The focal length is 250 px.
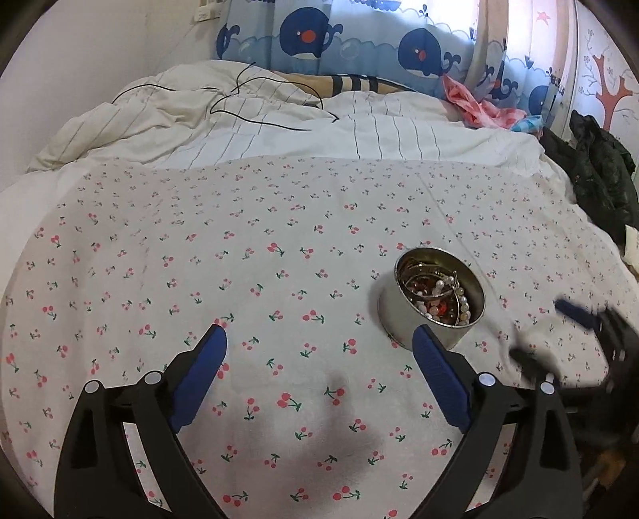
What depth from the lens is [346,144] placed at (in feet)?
1.610

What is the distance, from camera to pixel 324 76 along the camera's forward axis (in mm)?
717

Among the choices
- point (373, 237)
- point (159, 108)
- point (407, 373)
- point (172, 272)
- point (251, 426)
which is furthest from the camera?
point (159, 108)

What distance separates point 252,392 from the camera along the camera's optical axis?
0.163 metres

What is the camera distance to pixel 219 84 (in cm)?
56.8

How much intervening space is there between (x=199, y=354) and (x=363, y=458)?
5.44 inches

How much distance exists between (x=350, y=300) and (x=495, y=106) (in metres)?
1.271

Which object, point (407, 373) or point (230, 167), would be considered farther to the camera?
point (230, 167)

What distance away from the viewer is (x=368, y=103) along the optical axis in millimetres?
671

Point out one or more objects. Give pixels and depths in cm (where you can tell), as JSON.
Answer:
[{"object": "black cable", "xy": [251, 121]}, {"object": "round metal tin", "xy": [415, 319], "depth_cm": 18.1}, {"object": "cherry-print sheet", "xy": [239, 260], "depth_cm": 24.4}, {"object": "black garment", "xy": [599, 175]}, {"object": "rumpled white striped duvet", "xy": [279, 143], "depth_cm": 46.5}]

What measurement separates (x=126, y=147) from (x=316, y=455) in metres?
0.629

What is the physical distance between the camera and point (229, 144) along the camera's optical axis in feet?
1.559

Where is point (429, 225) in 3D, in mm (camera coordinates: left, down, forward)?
(-157, -50, 320)

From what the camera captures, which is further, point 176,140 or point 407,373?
point 176,140

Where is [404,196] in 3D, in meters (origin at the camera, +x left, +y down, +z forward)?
(-0.135, -0.100, 0.359)

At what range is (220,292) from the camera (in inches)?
8.53

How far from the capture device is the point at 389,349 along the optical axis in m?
0.194

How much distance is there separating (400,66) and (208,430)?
115.9 cm
